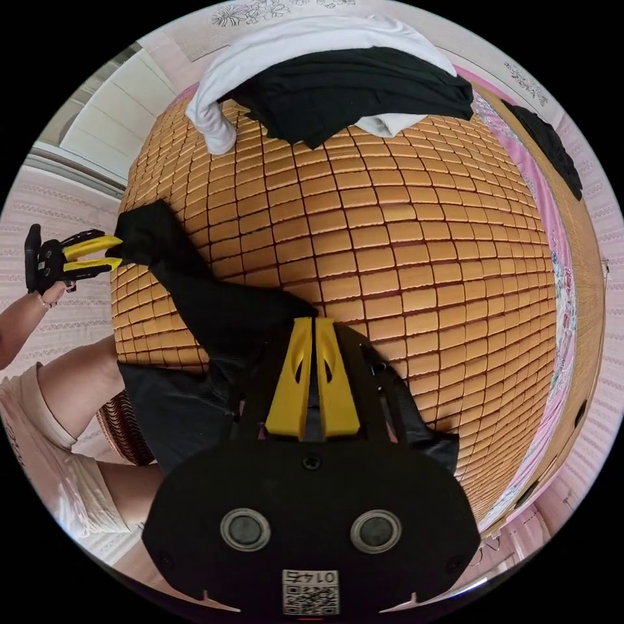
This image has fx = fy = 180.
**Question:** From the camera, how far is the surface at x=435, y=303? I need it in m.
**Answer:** The surface at x=435, y=303 sits about 0.161 meters away.

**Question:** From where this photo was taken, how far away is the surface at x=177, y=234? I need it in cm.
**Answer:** It's roughly 18.0 centimeters from the lens.

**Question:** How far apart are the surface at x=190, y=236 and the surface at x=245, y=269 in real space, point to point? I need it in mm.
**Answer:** I'd say 94 millimeters.

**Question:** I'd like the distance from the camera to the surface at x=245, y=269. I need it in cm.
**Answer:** Estimated at 17.9 centimeters.

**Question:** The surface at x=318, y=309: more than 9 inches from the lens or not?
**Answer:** no

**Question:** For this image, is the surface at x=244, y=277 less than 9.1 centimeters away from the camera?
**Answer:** no

